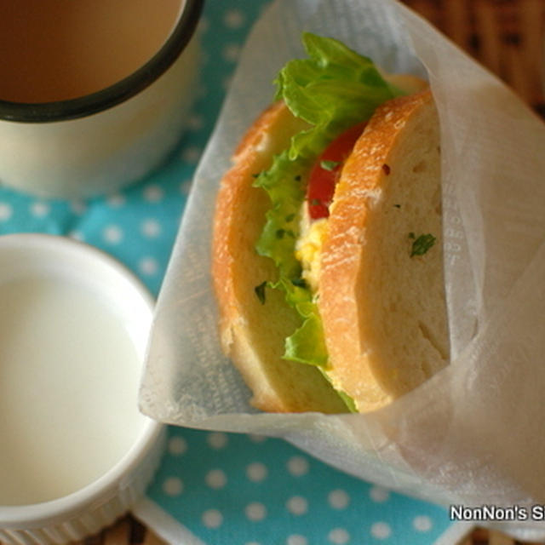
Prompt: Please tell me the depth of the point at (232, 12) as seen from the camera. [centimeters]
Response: The point at (232, 12) sits about 47.9 centimeters away.

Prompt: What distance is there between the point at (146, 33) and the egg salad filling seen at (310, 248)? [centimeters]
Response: Roughly 9.0 centimeters.

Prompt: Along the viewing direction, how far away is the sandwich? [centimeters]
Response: Around 36.7 centimeters.

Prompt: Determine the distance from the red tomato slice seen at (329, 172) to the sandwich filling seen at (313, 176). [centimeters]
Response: Looks like 0.5 centimeters.

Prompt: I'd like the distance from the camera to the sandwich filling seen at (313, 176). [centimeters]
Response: The sandwich filling seen at (313, 176) sits about 39.0 centimeters away.

